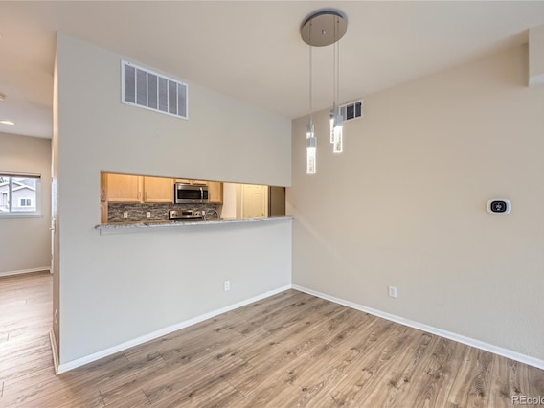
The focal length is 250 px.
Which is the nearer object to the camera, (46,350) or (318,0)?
(318,0)

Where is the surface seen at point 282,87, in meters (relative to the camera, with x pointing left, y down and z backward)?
(-0.12, -1.42, -3.03)

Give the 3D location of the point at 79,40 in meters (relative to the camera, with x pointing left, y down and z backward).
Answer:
(1.65, -1.40, -2.09)

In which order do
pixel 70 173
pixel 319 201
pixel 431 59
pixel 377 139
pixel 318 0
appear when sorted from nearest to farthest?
pixel 318 0
pixel 70 173
pixel 431 59
pixel 377 139
pixel 319 201

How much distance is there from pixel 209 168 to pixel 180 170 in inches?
15.2

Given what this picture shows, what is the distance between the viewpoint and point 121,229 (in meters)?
2.32

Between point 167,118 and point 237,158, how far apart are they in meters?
1.02

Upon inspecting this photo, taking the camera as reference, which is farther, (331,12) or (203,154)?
(203,154)

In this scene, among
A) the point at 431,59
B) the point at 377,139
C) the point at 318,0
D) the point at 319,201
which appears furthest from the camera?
the point at 319,201

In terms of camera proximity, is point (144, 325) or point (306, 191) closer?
point (144, 325)

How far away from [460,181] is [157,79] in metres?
3.30

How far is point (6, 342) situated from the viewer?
2.46m

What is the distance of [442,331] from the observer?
8.80ft

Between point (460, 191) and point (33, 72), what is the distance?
4.64 meters

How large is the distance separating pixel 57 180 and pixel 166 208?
2846 millimetres

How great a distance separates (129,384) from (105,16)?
2.82 meters

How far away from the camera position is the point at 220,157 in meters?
3.16

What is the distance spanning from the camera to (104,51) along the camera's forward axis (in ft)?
7.32

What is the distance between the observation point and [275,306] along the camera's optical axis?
3457 mm

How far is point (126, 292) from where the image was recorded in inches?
94.1

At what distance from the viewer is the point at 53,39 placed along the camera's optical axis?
81.5 inches

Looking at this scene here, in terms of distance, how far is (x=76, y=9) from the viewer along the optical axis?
175cm

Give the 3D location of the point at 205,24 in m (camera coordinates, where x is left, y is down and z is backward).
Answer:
(0.53, -1.42, -1.95)
